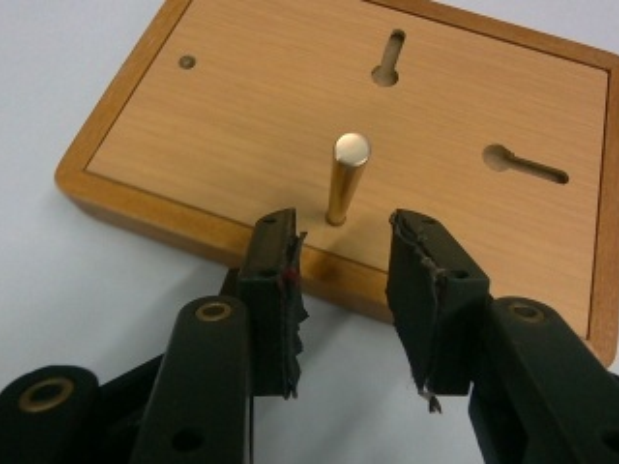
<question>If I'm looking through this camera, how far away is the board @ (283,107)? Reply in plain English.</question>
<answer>About 0.151 metres from the camera.</answer>
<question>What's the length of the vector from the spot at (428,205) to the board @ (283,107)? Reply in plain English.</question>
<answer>Looks like 0.062 metres.</answer>
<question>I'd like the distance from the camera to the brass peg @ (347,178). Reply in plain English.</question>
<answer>0.105 metres from the camera.</answer>
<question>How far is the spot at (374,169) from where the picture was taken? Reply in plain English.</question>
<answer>Maybe 0.143 metres.</answer>
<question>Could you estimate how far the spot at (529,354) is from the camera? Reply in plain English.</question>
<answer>Approximately 0.061 metres.</answer>
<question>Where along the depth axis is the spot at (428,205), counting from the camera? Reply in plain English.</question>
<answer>The camera is 0.139 metres from the spot at (428,205).</answer>
